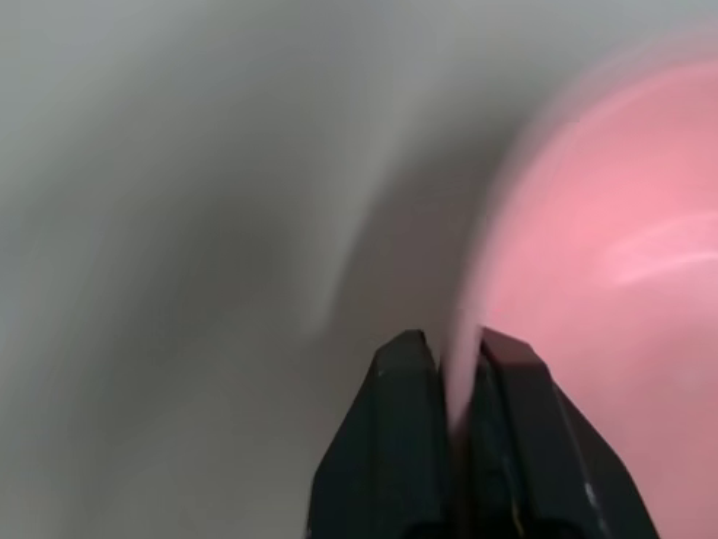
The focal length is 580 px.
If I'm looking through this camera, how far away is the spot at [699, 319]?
12 cm
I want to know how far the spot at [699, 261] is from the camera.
12 cm
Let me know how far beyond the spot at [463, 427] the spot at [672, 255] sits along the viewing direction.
5 cm
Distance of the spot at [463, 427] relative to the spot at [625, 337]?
6 cm
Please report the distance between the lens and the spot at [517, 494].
6 cm
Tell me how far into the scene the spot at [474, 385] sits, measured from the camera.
7 cm
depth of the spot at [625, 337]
12 cm
